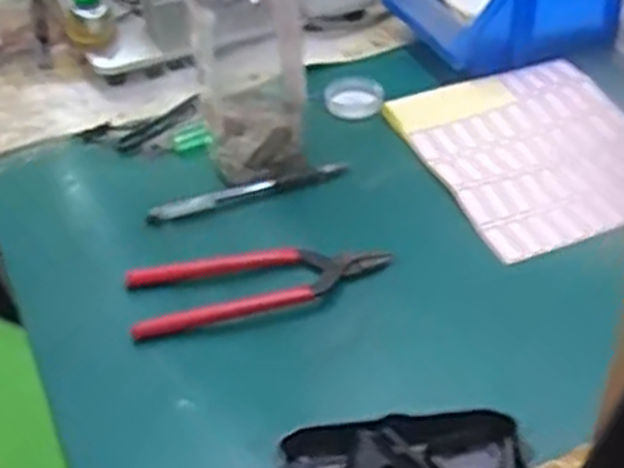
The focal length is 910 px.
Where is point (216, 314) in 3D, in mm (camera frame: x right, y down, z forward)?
(-51, 43, 489)

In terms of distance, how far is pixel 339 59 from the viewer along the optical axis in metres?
0.711

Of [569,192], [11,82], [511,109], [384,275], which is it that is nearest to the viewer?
[384,275]

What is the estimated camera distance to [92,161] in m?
0.610

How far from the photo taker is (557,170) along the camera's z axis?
1.916 ft

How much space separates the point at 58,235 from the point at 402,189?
0.212m

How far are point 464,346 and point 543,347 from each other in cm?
4.4

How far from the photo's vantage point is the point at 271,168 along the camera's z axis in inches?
23.02

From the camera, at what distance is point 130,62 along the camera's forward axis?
0.692 m

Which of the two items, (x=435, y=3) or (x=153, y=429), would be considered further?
(x=435, y=3)

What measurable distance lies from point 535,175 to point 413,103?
0.344ft

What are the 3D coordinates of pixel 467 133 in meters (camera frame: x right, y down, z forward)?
(0.106, -0.069, 0.613)

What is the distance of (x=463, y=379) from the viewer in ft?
1.603

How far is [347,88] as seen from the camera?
0.654 metres

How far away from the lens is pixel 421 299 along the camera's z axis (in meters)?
0.503

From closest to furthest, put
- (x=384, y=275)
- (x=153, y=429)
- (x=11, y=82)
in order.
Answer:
(x=153, y=429) → (x=384, y=275) → (x=11, y=82)

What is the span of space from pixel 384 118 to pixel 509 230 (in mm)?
132

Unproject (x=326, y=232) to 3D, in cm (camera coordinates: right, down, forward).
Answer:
(0.9, -0.1, 54.6)

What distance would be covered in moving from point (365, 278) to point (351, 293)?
1.3 cm

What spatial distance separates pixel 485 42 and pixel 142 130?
0.252 meters

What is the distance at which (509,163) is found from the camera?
23.21 inches

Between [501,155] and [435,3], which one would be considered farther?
[435,3]

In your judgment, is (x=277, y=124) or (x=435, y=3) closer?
(x=277, y=124)
